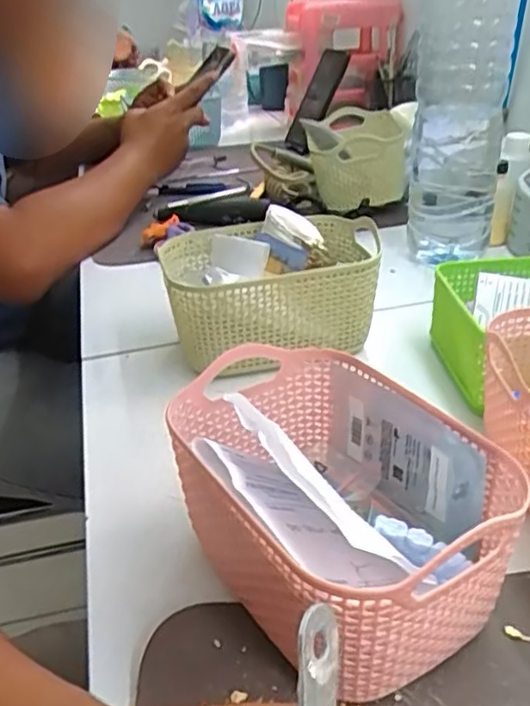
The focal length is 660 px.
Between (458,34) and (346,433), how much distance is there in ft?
1.394

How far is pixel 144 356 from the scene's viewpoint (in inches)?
21.94

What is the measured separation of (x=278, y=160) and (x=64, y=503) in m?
0.527

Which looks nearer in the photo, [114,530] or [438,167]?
[114,530]

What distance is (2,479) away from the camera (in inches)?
31.25

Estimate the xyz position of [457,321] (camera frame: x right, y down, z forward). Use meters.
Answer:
(0.137, -0.022, 0.471)

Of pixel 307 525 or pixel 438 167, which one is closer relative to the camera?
pixel 307 525

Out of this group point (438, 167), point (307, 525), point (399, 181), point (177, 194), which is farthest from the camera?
point (177, 194)

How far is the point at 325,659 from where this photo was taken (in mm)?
190

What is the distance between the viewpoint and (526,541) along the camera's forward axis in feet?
1.145

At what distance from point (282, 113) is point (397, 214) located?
692 mm

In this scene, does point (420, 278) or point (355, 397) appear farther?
point (420, 278)

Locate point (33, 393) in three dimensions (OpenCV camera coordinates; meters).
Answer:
(-0.273, 0.048, 0.786)

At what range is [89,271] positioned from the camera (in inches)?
29.25

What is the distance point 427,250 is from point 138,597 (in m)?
0.494

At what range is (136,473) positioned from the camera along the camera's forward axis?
430 mm

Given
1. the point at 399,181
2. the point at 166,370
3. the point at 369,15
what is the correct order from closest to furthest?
the point at 166,370 < the point at 399,181 < the point at 369,15

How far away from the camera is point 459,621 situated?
26.8 centimetres

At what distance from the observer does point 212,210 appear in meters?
0.835

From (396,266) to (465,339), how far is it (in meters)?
0.251

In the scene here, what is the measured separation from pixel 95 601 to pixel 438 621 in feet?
0.593

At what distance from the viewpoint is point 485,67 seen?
1.932 feet

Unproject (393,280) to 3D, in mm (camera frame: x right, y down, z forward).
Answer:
(131, -74, 673)
